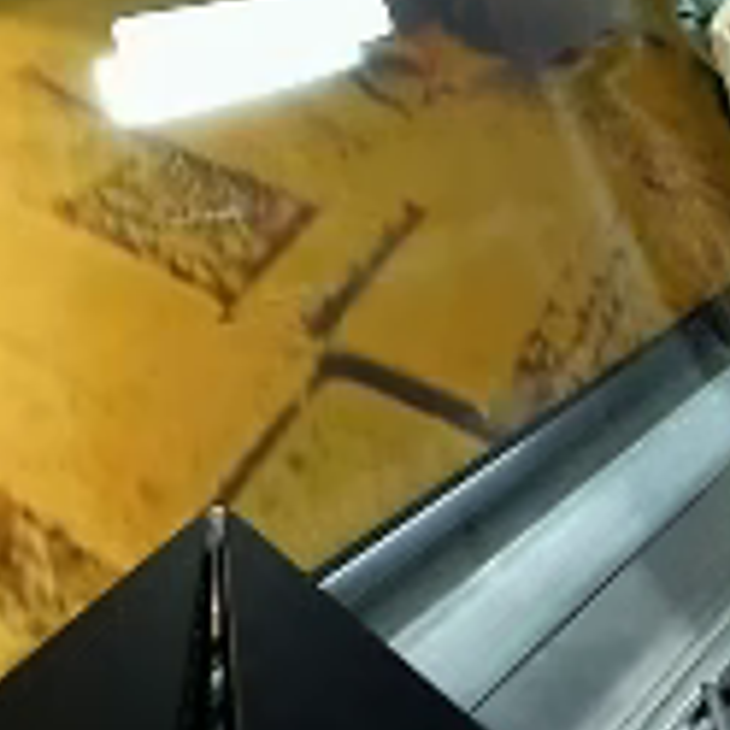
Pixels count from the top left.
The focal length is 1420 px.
Prompt: Estimate how far from the lens the spot at pixel (662, 362) is.
[A] 69 centimeters [B] 39 centimeters
Response: [A] 69 centimeters

Prompt: Along the viewing direction, how far away is the spot at pixel (362, 562)?
[A] 85 centimeters [B] 49 centimeters
Response: [B] 49 centimeters

Prompt: How far away does the spot at pixel (108, 226) sit from the point where this was shot?
[A] 93 centimeters [B] 29 centimeters [C] 63 centimeters [D] 42 centimeters
Response: [D] 42 centimeters

Prompt: Which is farther out, the spot at pixel (379, 391) or the spot at pixel (208, 420)?
[A] the spot at pixel (379, 391) [B] the spot at pixel (208, 420)
Response: [A] the spot at pixel (379, 391)

Prompt: Tell me if the spot at pixel (573, 468) is farther away than the spot at pixel (220, 144).
[A] No [B] Yes
Response: [B] Yes

